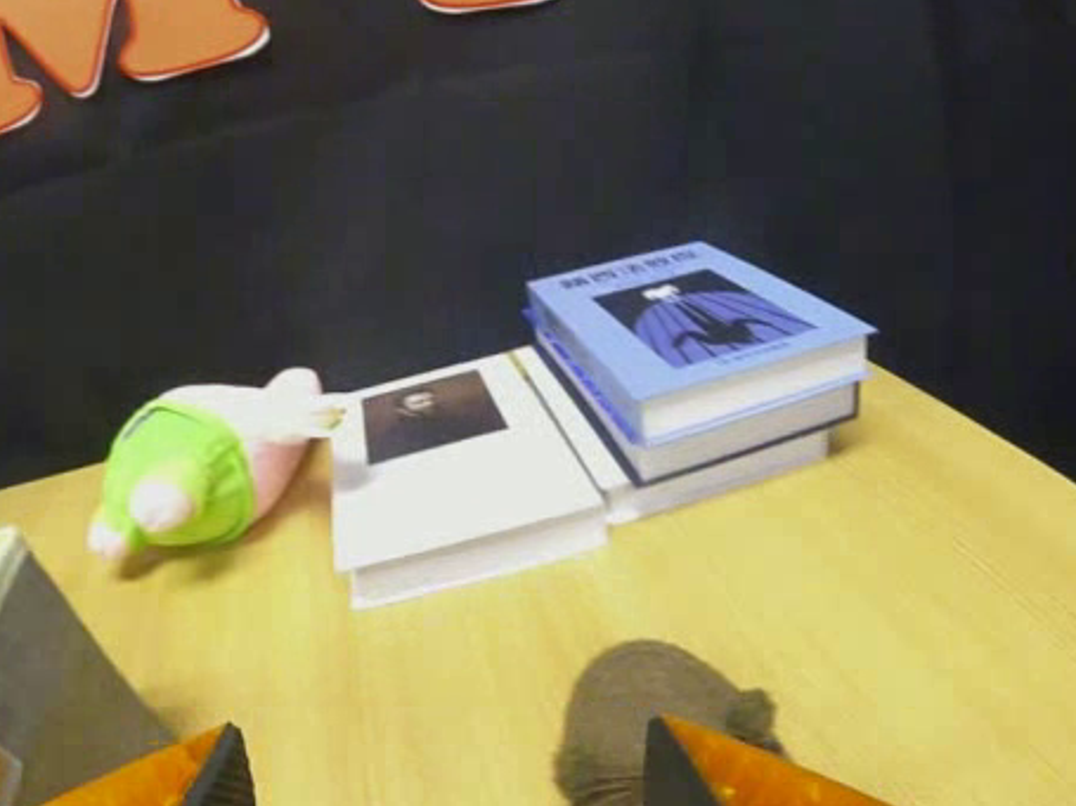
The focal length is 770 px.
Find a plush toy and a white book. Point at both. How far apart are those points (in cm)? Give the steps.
Plush toy: at (206, 452), depth: about 48.2 cm
White book: at (459, 488), depth: about 48.1 cm
Difference across the image: about 16.4 cm
Depth difference = 48.2 - 48.1 = 0.1 cm
Distance = sqrt(difference across the image^2 + depth difference^2) = sqrt(16.4^2 + 0.1^2) = 16.4 cm
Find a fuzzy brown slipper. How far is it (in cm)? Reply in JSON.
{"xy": [649, 684], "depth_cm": 26.5}
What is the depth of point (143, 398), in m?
0.801
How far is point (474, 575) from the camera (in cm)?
44.5
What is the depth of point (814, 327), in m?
0.425
